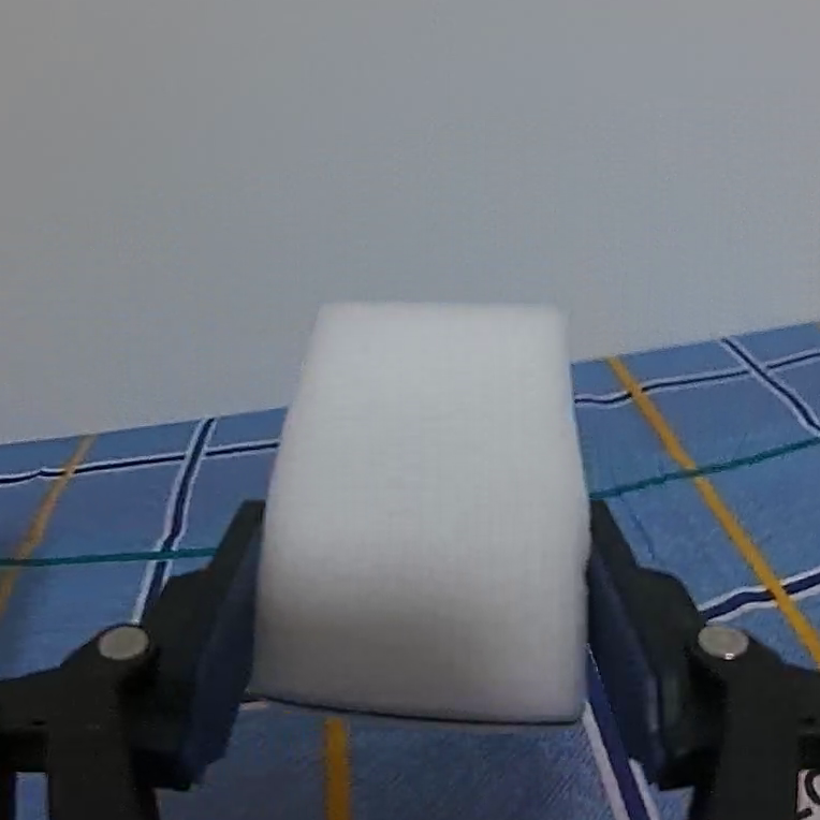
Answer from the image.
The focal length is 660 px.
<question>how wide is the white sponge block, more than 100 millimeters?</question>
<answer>Nope</answer>
